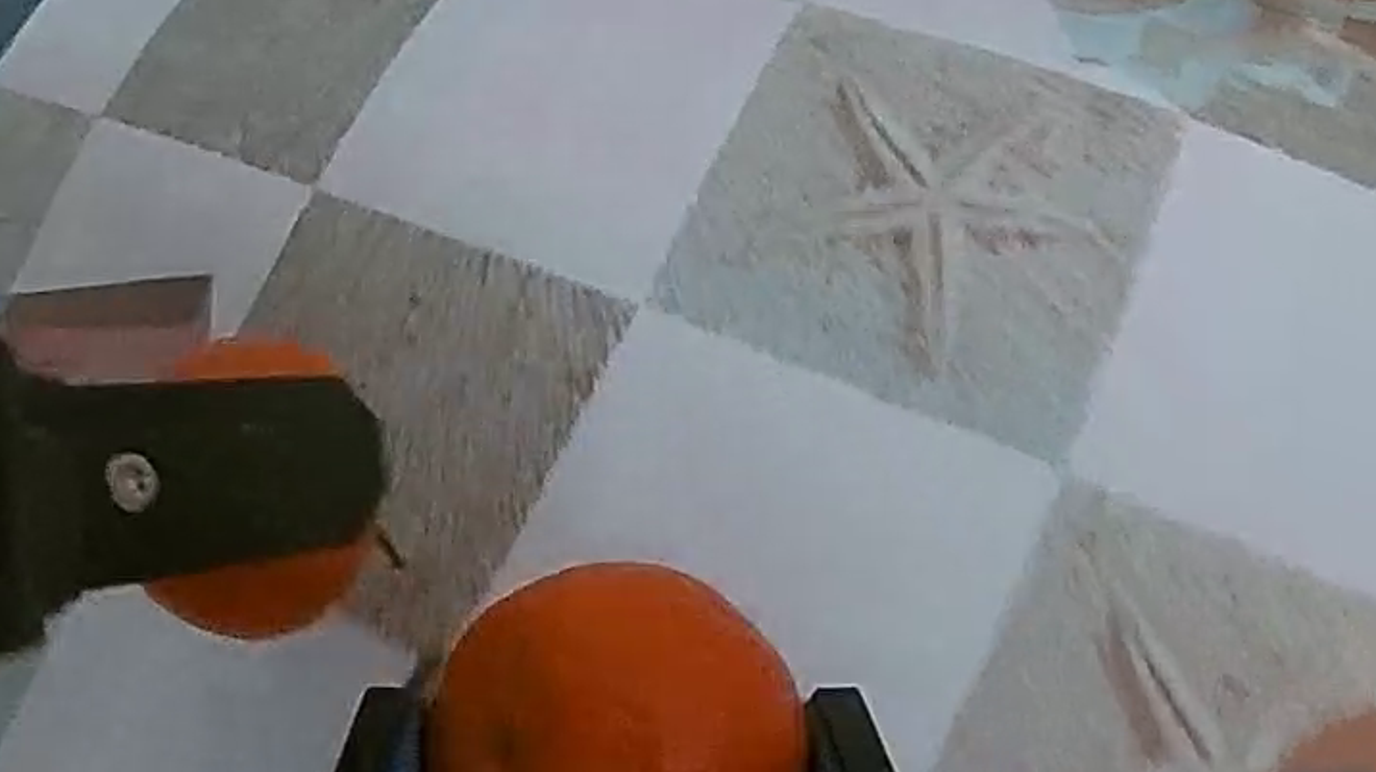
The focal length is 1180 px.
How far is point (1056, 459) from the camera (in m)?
0.149
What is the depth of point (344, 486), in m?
0.124
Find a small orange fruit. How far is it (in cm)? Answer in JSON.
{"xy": [610, 732], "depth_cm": 10.0}
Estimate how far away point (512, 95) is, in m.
0.199
